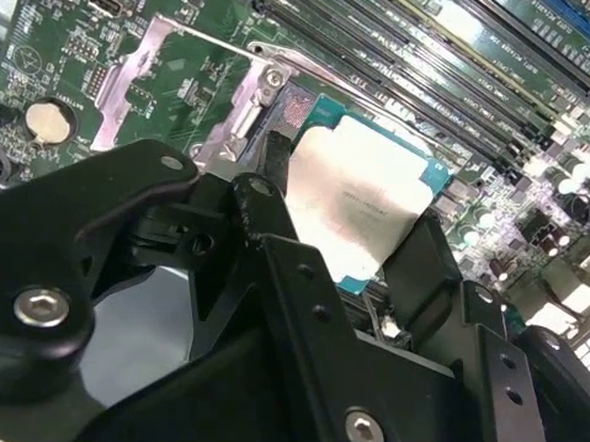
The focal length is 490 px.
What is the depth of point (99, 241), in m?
0.084
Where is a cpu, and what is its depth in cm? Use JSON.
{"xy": [352, 211], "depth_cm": 14.4}
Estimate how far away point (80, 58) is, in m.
0.218
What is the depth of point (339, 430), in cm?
6.0
